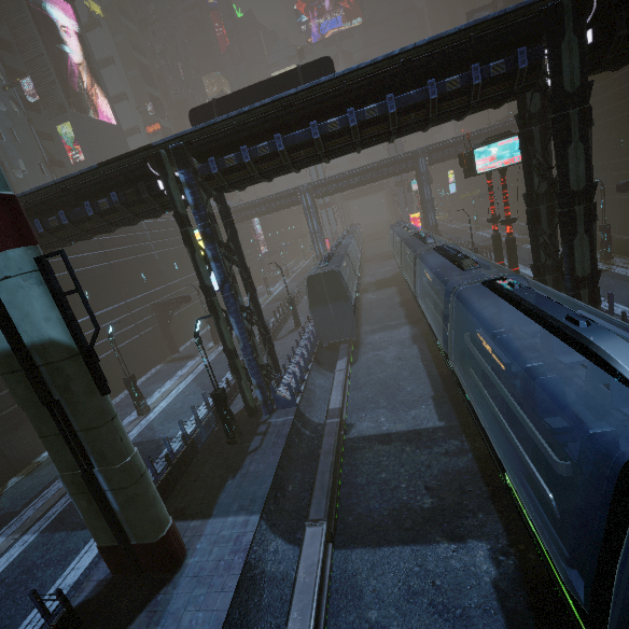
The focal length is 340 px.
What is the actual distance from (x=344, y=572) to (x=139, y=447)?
11.8m

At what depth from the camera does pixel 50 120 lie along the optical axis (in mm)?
40626

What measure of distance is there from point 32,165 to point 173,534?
4258cm

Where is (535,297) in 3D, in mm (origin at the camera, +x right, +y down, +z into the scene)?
(4861, -365, 7647)

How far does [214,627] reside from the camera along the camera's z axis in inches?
306

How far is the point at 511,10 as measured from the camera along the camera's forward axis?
390 inches

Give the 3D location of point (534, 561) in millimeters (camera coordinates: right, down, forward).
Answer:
(5341, 6003, 8381)

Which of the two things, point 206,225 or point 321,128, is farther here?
point 206,225

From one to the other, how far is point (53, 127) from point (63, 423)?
157ft

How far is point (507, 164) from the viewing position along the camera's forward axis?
18.9m

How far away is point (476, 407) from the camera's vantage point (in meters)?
9.84

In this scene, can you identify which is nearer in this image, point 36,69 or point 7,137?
point 7,137

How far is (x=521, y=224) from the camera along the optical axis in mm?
45917

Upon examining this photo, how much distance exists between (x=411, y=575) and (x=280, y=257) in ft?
212

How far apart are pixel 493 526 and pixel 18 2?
60782 millimetres

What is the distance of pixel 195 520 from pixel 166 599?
7.91ft

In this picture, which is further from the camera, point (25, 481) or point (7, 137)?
point (7, 137)

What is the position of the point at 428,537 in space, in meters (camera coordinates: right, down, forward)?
(3.18, 6.26, 9.64)

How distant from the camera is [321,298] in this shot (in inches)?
867

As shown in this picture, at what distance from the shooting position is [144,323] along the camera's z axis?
28.6 metres

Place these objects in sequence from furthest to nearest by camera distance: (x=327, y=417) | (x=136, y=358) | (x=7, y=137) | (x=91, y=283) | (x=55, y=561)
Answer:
(x=7, y=137) → (x=136, y=358) → (x=91, y=283) → (x=327, y=417) → (x=55, y=561)

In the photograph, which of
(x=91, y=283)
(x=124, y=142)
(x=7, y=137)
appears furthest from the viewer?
(x=124, y=142)

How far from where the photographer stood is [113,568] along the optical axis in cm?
960
